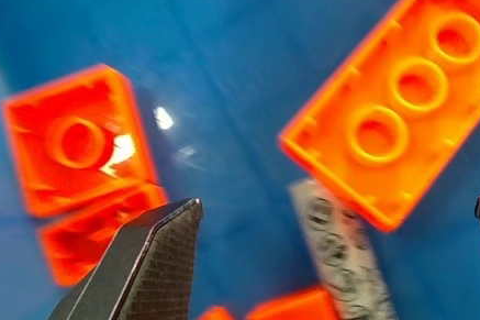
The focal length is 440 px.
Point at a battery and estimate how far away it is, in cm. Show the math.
Position in the image: (346, 274)
Edges: (321, 284), (376, 263)
Apparent size = √((376 - 321)² + (284 - 263)²) = 59 px
Actual size ≈ 1.5 cm
Distance from the camera = focal length × actual size / apparent size = 440 × 1.5 / 59 = 11.2 cm
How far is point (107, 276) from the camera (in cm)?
6.8
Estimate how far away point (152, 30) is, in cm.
12.9
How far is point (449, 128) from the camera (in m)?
0.110
